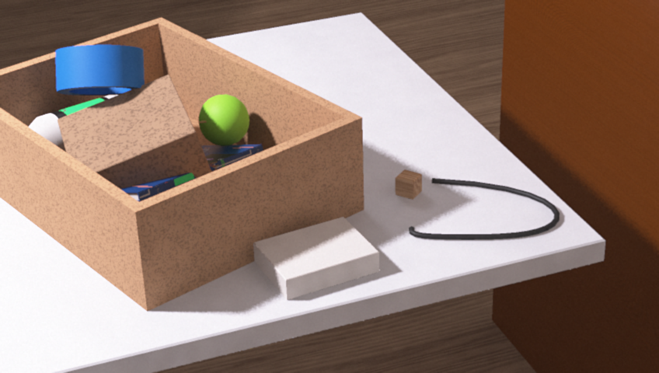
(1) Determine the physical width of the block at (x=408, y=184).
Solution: It's about 0.03 metres across.
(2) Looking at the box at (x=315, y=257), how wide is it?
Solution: Best guess: 0.12 metres.
